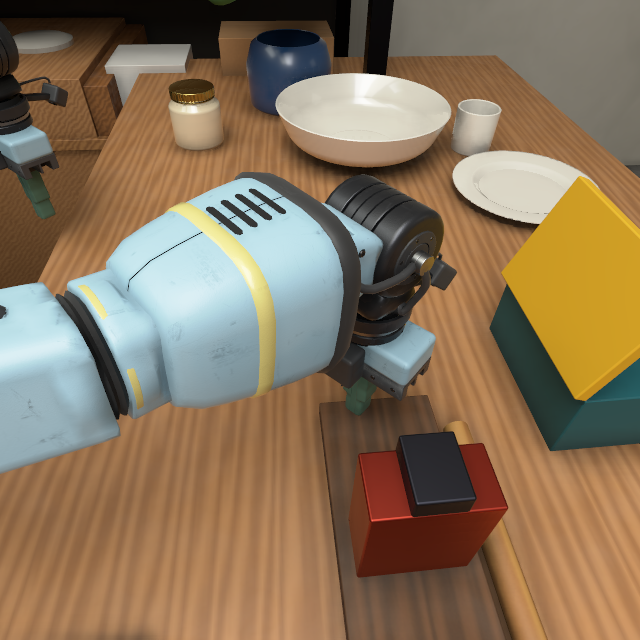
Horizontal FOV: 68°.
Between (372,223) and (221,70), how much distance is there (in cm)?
121.1

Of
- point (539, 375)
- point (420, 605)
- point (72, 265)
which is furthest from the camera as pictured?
point (72, 265)

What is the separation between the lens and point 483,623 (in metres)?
0.36

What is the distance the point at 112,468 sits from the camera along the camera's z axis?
469 mm

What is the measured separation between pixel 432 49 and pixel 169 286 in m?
2.26

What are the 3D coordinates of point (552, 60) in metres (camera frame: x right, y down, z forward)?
(1.062, -1.185, 2.147)

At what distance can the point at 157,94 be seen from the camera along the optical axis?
1167 mm

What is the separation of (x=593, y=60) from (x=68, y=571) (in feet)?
8.85

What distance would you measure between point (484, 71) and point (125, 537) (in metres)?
1.44

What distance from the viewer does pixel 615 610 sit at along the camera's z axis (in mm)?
389

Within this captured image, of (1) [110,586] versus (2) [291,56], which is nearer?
(1) [110,586]

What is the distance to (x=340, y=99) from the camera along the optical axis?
1.05 meters

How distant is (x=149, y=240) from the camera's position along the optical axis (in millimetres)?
235

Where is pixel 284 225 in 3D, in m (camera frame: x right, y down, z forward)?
(-0.018, -0.048, 0.241)

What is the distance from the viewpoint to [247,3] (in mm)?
1604

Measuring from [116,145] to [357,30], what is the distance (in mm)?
1449

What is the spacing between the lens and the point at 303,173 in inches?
35.41

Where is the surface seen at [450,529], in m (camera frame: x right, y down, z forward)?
(0.091, 0.146, 0.326)

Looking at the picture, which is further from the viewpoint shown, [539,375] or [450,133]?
[450,133]

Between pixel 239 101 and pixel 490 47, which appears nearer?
pixel 239 101

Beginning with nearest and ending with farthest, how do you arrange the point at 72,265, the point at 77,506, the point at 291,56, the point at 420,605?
the point at 420,605 < the point at 77,506 < the point at 72,265 < the point at 291,56

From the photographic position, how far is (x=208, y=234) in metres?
0.23

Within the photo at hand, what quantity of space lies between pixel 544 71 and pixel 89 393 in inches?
101.15
